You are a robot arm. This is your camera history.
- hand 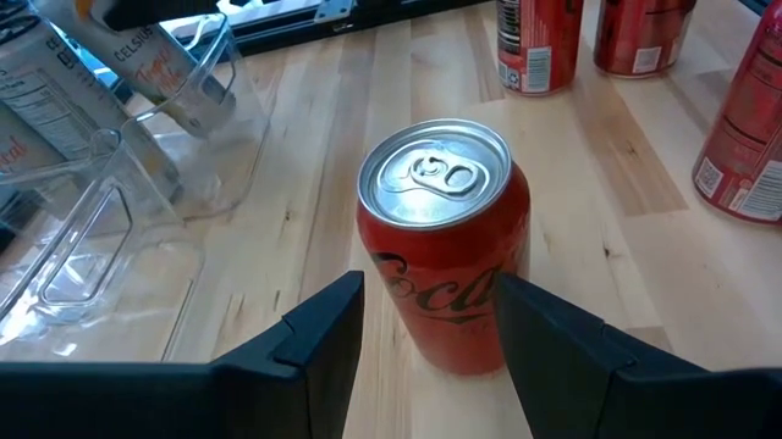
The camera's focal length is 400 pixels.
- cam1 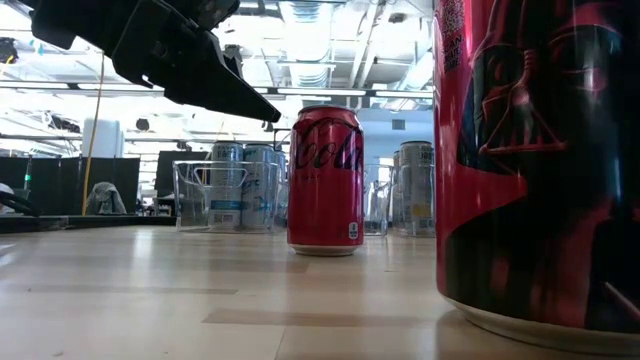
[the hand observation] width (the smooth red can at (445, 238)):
57 mm.
